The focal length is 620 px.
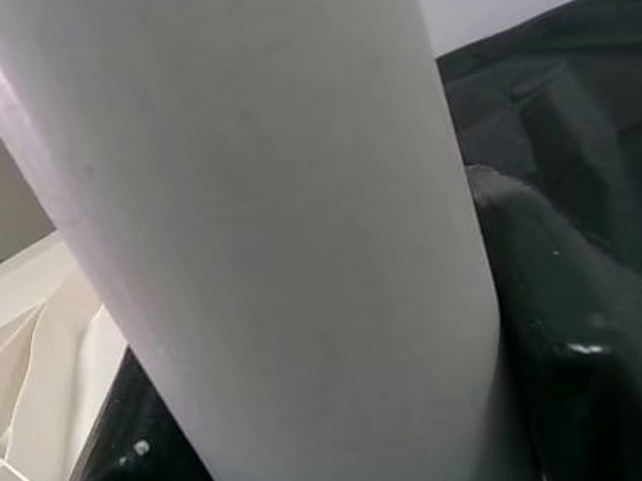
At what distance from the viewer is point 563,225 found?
2.65 inches

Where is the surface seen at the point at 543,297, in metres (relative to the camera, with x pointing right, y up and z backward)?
(0.020, -0.005, -0.058)

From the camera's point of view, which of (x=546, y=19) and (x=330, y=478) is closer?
(x=330, y=478)

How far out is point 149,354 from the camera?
60 millimetres

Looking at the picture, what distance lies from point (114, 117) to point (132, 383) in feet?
0.091

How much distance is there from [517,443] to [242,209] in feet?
0.119

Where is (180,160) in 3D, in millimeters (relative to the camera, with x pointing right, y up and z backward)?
(-14, 8, -63)

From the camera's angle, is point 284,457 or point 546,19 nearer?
point 284,457

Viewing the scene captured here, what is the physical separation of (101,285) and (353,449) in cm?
3.0

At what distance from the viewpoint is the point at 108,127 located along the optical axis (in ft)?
0.205

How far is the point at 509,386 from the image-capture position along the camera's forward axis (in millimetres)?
63

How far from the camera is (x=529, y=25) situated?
2.071 feet

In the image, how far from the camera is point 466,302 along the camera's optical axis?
0.193 ft

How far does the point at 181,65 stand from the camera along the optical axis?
6.0 cm

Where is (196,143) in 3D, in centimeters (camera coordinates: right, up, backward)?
(-1.3, 1.0, -6.3)

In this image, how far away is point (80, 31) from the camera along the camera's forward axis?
0.193 ft

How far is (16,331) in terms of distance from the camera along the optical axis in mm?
423

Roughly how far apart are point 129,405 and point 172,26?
0.125ft

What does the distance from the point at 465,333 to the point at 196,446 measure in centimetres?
2.8
